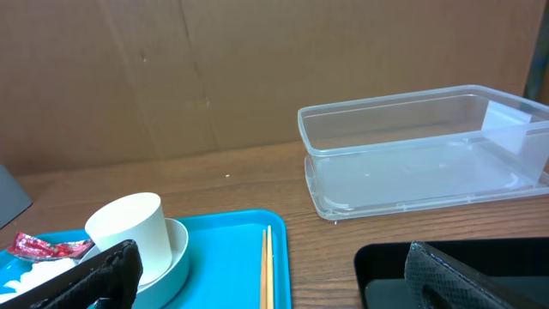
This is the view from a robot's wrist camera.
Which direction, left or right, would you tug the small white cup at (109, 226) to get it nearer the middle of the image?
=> right
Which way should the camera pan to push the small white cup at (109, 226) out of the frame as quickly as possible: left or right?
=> right
